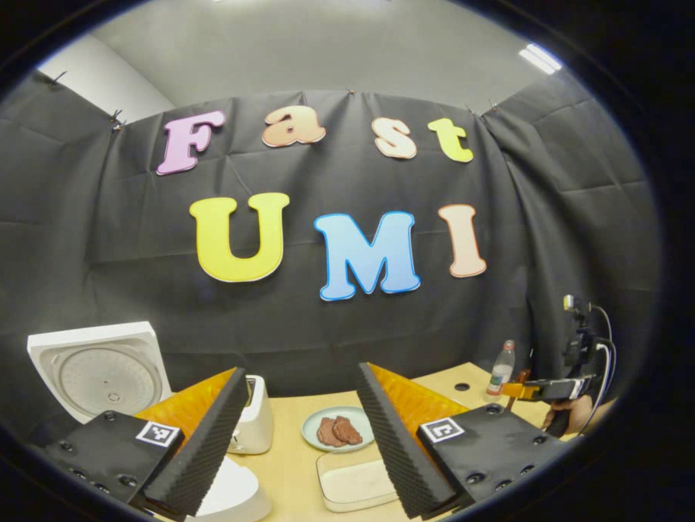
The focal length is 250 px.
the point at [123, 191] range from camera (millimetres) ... 635
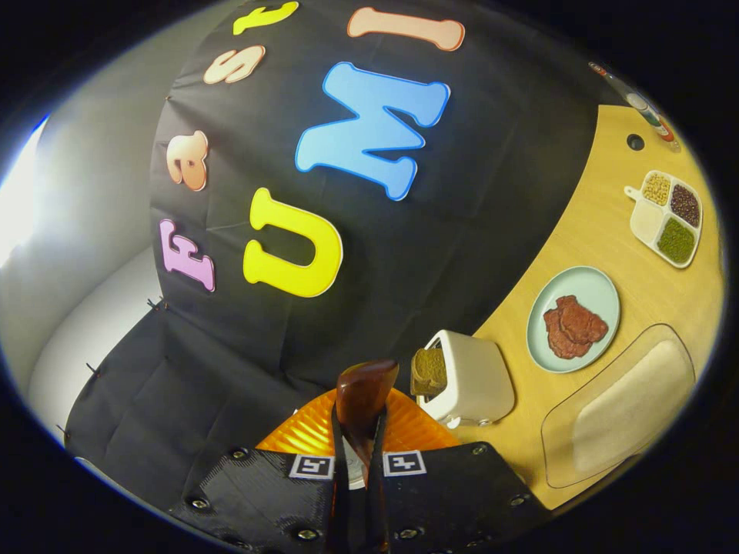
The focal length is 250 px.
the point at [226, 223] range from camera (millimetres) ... 632
